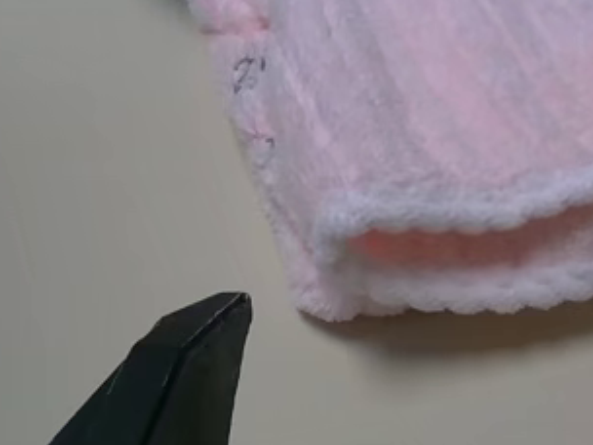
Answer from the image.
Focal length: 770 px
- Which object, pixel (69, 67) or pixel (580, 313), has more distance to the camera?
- Pixel (69, 67) is the more distant one.
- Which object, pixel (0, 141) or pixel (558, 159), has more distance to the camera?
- Pixel (0, 141) is the more distant one.
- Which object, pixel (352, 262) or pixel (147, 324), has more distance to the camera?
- Pixel (147, 324) is the more distant one.
